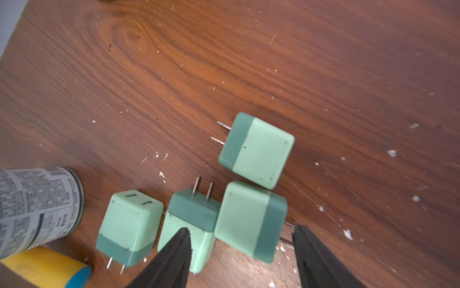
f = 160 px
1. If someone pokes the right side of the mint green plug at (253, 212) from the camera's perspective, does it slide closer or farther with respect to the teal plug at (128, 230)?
closer
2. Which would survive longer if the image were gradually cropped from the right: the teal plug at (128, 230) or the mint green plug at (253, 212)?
the teal plug
